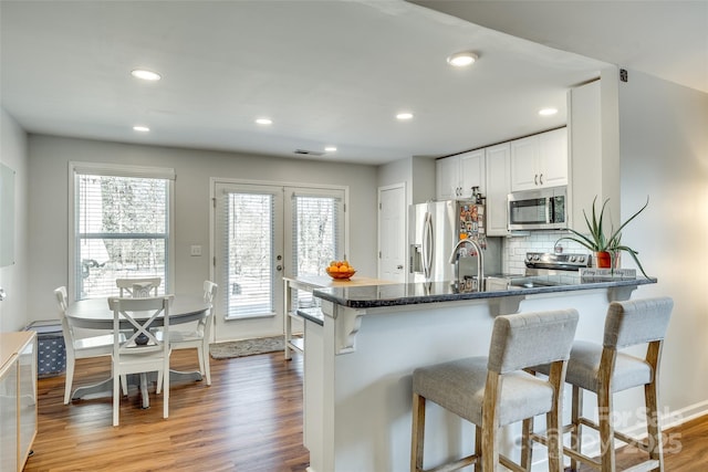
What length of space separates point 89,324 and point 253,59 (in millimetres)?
2132

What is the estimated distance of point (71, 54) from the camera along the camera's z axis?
7.57ft

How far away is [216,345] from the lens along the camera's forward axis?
4859 millimetres

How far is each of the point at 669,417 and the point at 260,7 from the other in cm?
347

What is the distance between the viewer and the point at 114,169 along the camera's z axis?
452cm

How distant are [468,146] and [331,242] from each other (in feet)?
7.26

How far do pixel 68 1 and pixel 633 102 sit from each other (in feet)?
10.1

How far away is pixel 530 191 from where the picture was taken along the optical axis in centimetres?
406

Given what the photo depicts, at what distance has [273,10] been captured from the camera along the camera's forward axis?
6.09ft

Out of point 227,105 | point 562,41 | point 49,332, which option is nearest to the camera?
point 562,41

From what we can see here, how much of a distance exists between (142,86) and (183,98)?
0.99 feet

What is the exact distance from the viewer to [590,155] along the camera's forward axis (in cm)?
264

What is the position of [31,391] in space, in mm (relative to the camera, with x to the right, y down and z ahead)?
(-1823, 882, 2348)

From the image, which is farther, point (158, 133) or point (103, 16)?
point (158, 133)

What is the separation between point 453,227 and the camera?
4.53 m

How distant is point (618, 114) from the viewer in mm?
2496

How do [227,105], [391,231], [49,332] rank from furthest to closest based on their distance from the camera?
[391,231], [49,332], [227,105]

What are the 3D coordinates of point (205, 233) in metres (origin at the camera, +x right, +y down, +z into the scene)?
(-1.78, -0.03, 4.98)

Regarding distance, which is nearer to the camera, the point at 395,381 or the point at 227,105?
the point at 395,381

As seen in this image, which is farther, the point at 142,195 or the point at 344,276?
the point at 142,195

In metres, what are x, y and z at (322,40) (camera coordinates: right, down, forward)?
(-0.16, -1.01, 2.14)

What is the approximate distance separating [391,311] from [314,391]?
0.65 m

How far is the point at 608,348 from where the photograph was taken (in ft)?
5.88
